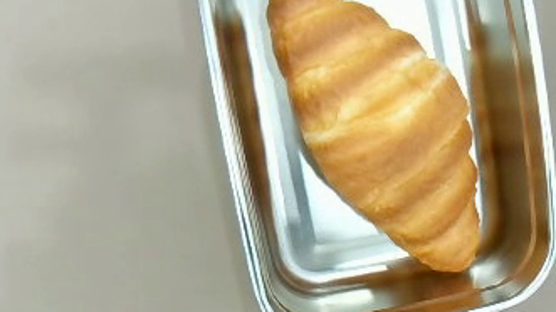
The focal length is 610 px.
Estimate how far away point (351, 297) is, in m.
0.292
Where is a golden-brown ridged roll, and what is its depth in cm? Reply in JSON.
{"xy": [380, 109], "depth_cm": 24.9}
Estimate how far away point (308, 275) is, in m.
0.295
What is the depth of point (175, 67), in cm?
27.6
